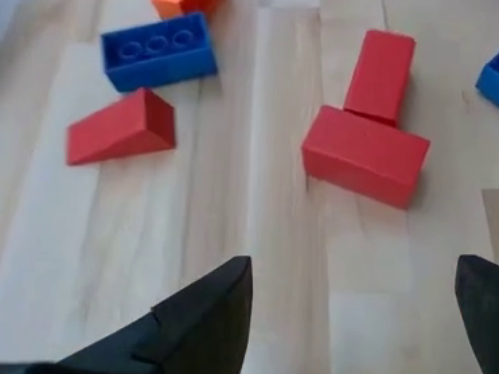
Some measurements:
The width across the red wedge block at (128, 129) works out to 3.0 cm.
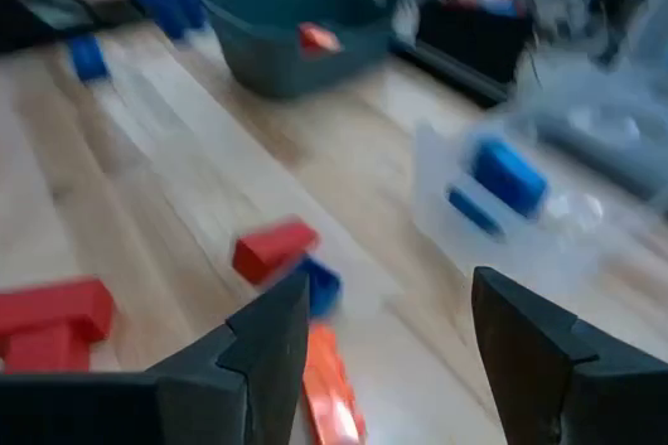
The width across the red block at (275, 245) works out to 3.3 cm.
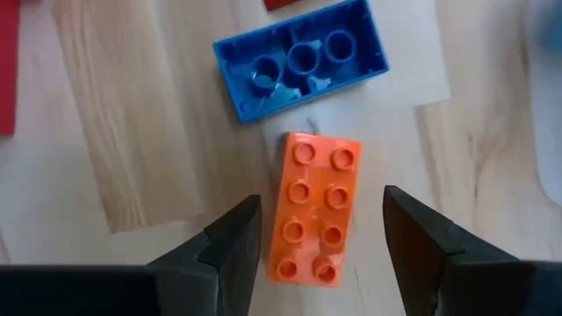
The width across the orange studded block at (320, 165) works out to 2.8 cm.
